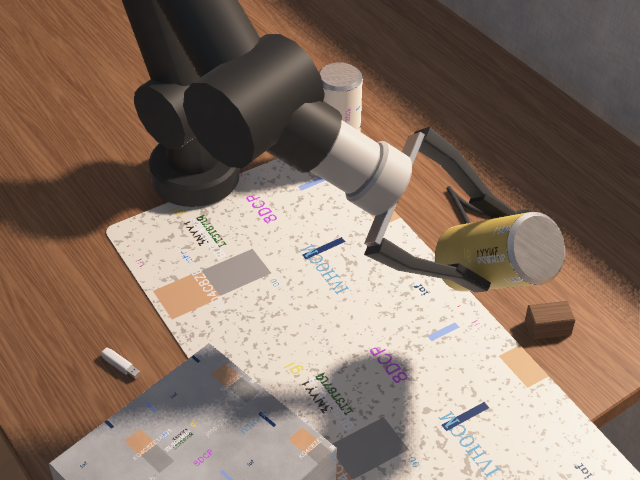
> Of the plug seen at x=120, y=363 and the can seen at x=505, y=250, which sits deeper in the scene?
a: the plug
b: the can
a
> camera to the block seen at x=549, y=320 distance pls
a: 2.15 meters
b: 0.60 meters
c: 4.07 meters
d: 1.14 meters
d
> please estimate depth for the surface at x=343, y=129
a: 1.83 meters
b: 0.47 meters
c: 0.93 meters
c
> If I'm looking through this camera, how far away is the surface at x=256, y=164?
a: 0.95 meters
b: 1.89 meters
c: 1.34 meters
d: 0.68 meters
c
